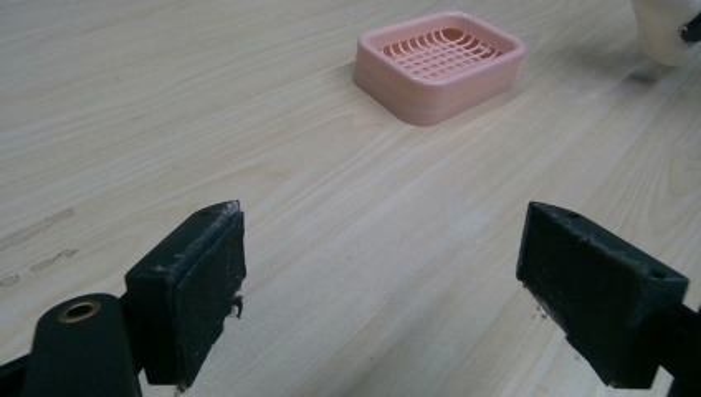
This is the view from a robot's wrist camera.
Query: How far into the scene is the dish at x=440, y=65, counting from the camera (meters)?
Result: Approximately 0.282 m.
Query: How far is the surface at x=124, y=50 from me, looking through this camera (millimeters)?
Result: The camera is 290 mm from the surface at x=124, y=50.
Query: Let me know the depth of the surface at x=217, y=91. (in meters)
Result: Roughly 0.264 m.
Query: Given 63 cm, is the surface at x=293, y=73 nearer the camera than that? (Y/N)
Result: Y
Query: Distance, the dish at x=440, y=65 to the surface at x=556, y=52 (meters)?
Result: roughly 0.153 m
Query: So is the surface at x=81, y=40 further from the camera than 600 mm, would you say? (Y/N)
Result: N
